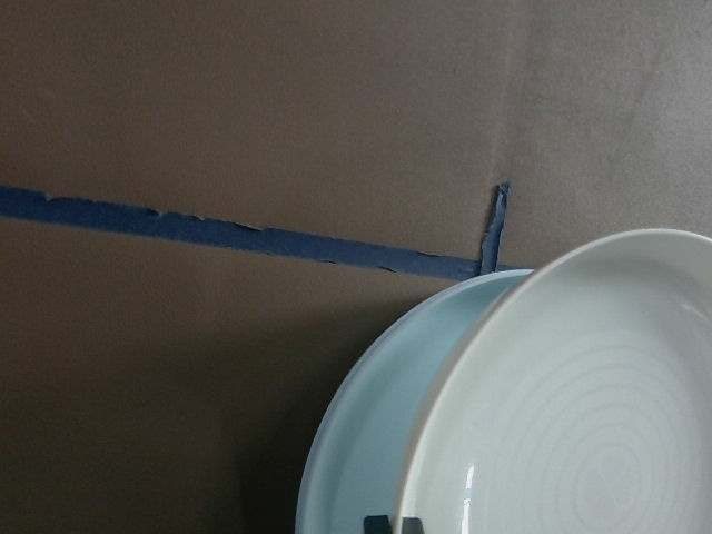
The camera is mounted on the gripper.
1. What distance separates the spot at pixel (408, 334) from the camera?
~20.2 cm
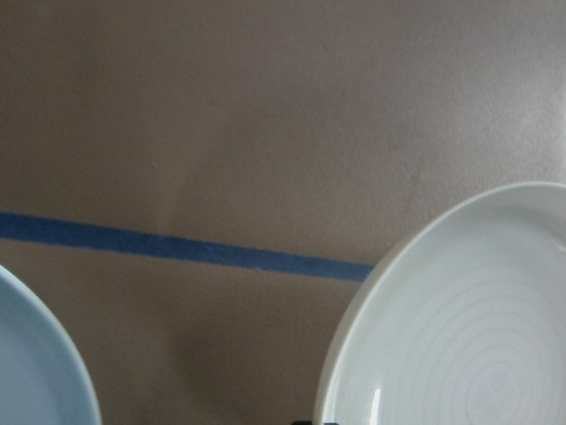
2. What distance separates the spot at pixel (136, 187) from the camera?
~19.4 cm
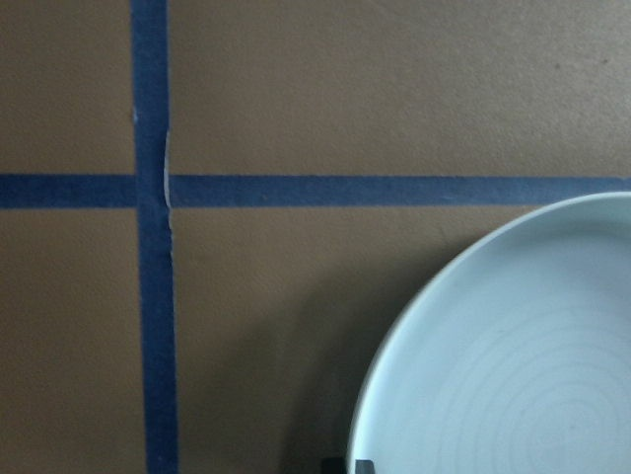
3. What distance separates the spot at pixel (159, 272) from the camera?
~16.3 cm
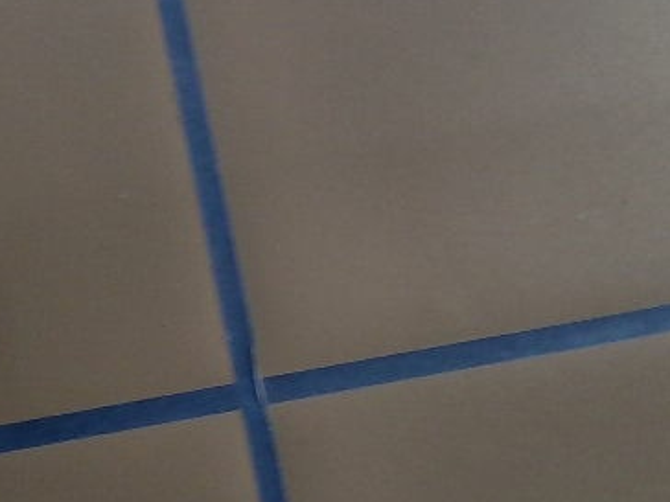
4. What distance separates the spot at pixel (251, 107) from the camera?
~32.8 cm
